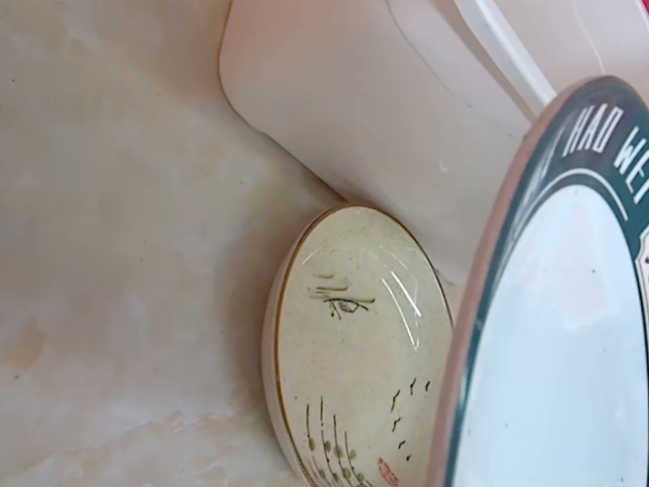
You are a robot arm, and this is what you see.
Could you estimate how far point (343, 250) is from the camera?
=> As far as I can tell, point (343, 250) is 43.2cm from the camera.
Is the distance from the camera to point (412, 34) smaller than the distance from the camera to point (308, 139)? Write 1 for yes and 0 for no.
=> 1
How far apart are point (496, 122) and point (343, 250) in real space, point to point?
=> Going straight from point (496, 122) to point (343, 250) covers 13.8cm.
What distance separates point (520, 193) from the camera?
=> Point (520, 193) appears at a camera distance of 10.3cm.
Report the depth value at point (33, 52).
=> From the lens, point (33, 52) is about 31.3cm away.
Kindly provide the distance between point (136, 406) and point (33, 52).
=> The distance from point (136, 406) to point (33, 52) is 15.5cm.
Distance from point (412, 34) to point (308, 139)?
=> From point (308, 139) to point (412, 34) it is 11.2cm.
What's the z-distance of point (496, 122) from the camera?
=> The image puts point (496, 122) at a depth of 33.7cm.
